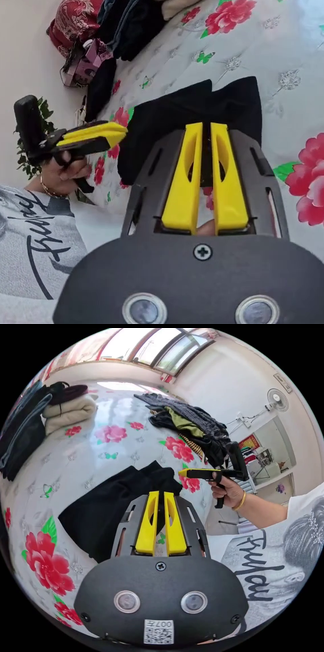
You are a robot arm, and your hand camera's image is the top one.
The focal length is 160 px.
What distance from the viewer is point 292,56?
17.7cm

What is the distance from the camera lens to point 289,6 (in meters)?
0.156

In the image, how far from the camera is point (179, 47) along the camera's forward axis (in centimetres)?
44.5

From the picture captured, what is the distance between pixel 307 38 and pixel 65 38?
173.4 centimetres

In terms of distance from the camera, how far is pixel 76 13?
77.0cm

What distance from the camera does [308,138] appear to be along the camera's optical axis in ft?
0.547

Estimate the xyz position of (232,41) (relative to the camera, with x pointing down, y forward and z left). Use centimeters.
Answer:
(-28.8, 28.3, -16.2)

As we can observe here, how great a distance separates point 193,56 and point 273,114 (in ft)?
1.005

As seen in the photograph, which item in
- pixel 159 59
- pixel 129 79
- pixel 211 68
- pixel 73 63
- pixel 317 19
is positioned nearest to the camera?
pixel 317 19

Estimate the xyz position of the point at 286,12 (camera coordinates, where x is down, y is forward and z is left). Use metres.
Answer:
(-0.314, 0.166, -0.259)

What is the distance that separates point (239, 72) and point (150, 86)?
0.351 meters

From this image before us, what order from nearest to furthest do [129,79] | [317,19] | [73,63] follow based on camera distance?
[317,19]
[129,79]
[73,63]

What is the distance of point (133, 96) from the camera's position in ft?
2.079

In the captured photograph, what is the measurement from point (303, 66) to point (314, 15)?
143 mm

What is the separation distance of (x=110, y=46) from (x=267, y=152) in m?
0.835

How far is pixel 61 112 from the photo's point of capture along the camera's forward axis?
1.325m

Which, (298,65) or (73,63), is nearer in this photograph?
(298,65)

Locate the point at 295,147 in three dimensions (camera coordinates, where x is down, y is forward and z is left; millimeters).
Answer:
(-13, 183, -198)

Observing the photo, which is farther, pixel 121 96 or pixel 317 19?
pixel 121 96

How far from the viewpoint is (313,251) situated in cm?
14.6

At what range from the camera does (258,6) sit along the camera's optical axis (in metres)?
0.218

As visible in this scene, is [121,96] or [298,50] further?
[121,96]

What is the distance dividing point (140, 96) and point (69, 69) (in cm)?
103.5
